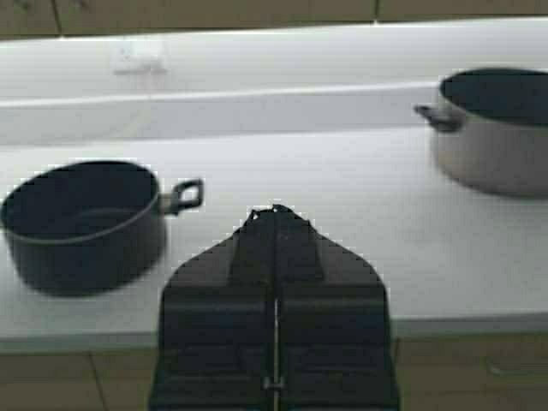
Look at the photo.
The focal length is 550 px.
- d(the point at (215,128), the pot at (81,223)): 14.1 inches
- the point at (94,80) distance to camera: 42.6 inches
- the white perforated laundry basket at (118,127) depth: not visible
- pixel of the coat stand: no coat stand in this image
